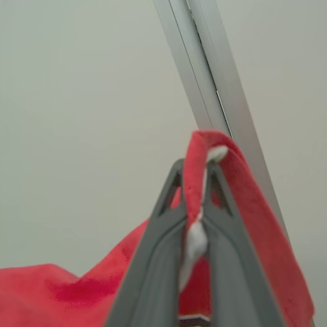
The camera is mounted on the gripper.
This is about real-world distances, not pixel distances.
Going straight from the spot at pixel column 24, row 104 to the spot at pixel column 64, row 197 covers 6.4 inches.
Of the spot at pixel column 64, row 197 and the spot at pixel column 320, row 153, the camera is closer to the spot at pixel column 320, row 153.
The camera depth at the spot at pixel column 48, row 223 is 22.6 inches.
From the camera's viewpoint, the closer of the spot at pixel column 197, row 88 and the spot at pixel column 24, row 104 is the spot at pixel column 197, row 88.
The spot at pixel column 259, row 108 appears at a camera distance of 15.1 inches.
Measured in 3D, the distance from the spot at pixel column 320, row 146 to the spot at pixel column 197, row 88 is 6.8 inches.
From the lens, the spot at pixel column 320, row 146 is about 14.5 inches away.
